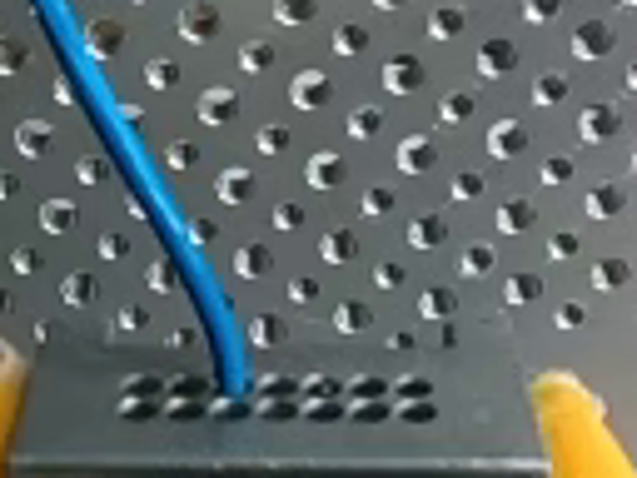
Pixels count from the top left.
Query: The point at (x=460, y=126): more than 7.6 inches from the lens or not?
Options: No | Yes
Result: Yes
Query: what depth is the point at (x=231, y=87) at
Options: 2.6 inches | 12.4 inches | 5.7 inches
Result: 12.4 inches
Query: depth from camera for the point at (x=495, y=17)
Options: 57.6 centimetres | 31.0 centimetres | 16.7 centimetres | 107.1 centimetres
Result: 31.0 centimetres
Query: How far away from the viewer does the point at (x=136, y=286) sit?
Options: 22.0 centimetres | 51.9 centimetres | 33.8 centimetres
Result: 33.8 centimetres
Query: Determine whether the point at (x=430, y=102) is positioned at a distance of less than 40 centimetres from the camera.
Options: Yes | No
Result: Yes
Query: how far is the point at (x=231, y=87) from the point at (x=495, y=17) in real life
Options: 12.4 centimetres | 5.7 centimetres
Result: 5.7 centimetres
